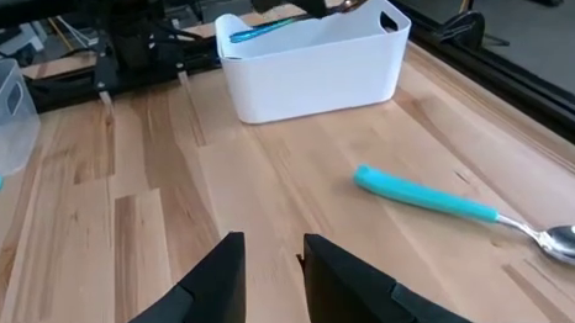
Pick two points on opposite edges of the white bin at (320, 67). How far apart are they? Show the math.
Physical span ~ 18.2 cm
Opposite edges: (225, 71), (405, 46)
Span in the image = sqrt((405 - 225)**2 + (71 - 46)**2) = 182 px
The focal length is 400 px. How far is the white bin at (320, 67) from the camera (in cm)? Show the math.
Depth = focal length * physical span / span in the image = 400 * 18.2 / 182 = 40.0 cm
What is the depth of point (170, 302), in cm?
6.7
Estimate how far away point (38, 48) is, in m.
1.823
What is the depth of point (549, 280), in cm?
25.7
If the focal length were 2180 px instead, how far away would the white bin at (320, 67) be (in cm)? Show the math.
Depth = focal length * physical span / span in the image = 2180 * 18.2 / 182 = 218.0 cm
